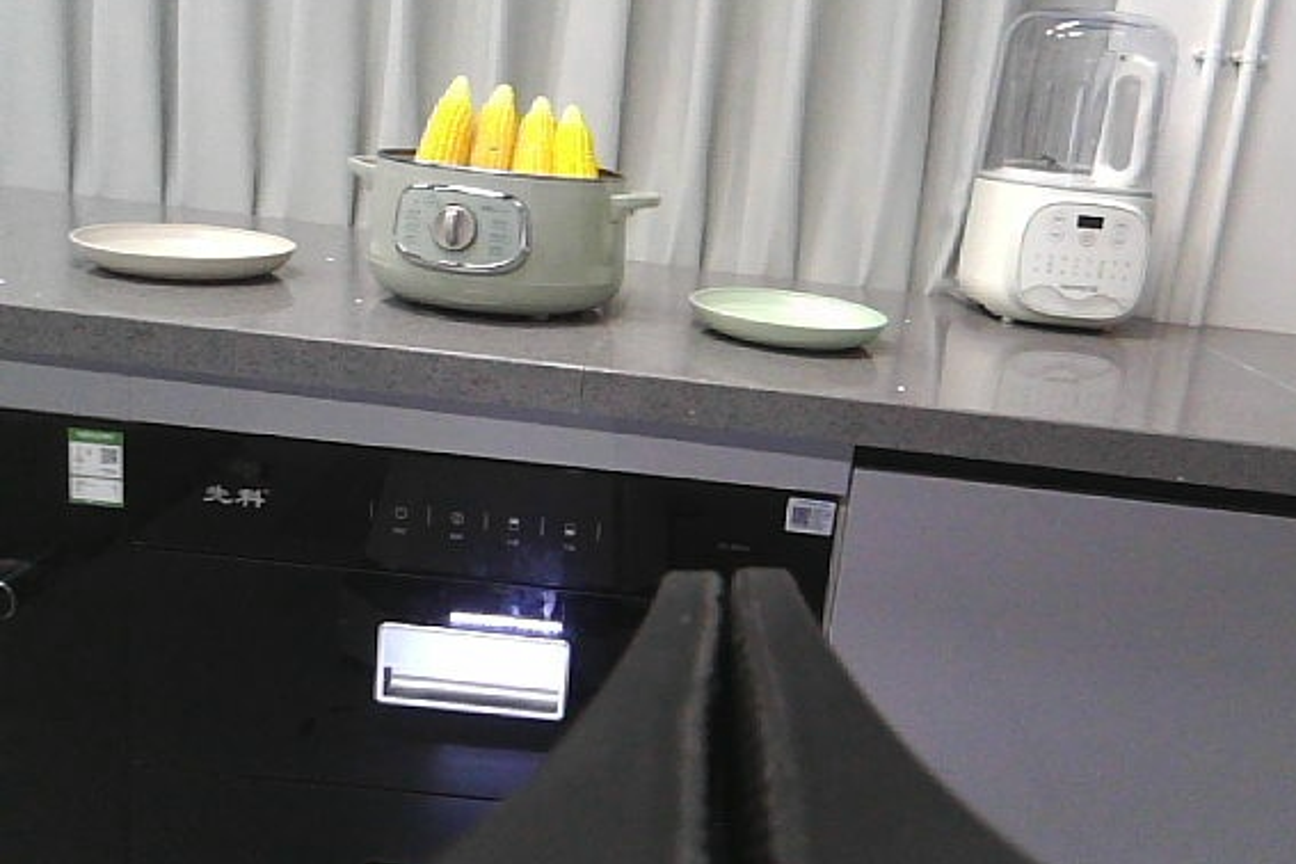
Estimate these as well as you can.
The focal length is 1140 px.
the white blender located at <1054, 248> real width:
0.209m
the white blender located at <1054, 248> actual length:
0.356m
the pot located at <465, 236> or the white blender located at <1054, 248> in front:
the pot
